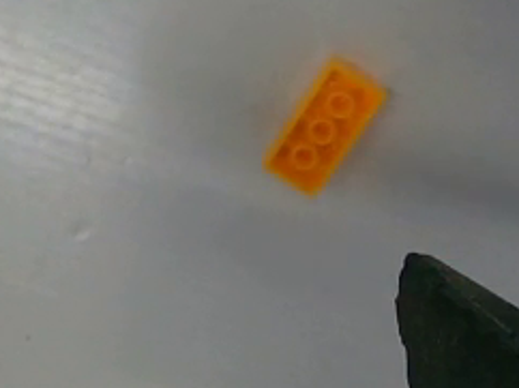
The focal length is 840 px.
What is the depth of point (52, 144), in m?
0.227
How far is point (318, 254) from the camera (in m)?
0.226
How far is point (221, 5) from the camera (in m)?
0.208
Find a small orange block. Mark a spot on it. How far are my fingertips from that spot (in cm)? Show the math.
Where the fingertips would meet: at (163, 273), depth ≈ 14.9 cm
Small orange block: at (331, 118), depth ≈ 20.6 cm
Ahead = object depth - fingertip depth = 20.6 - 14.9 = 5.7 cm
Right of the fingertips ≈ 3.9 cm
Down from the fingertips ≈ -3.1 cm
Straight-line distance = √(ahead² + right² + down²) = √(5.7² + 3.9² + (-3.1)²) = 7.6 cm
